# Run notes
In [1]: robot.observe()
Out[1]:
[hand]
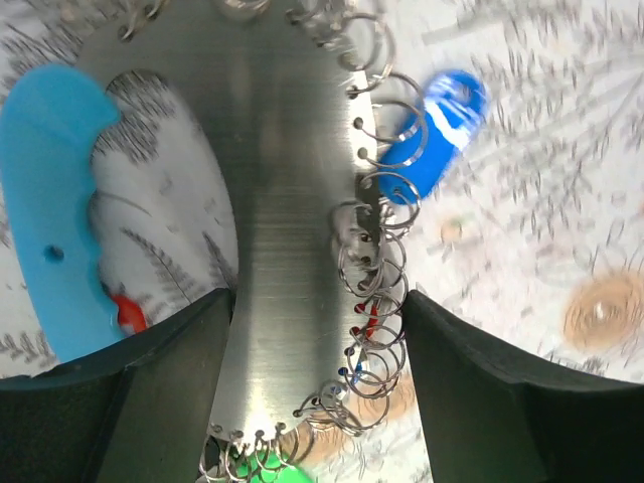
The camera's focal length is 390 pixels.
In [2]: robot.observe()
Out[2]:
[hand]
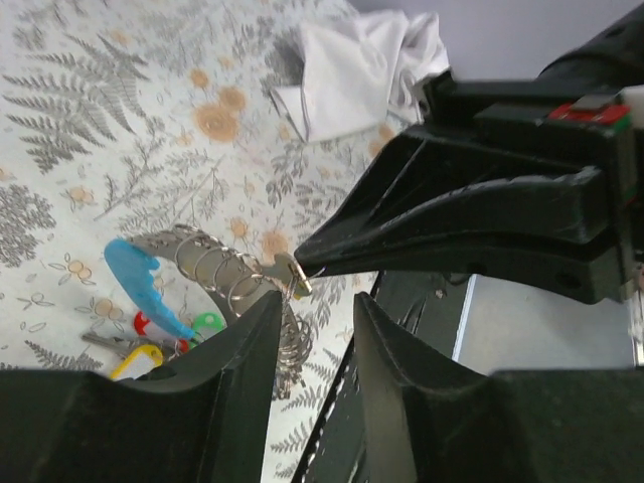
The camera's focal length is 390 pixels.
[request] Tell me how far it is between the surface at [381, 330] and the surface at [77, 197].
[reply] 11.7 inches
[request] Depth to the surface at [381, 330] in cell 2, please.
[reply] 4.0 inches
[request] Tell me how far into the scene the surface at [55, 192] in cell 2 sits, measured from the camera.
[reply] 11.7 inches
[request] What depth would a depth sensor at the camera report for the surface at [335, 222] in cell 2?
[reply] 7.3 inches
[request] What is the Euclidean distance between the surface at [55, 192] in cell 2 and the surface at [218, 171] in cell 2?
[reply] 5.3 inches
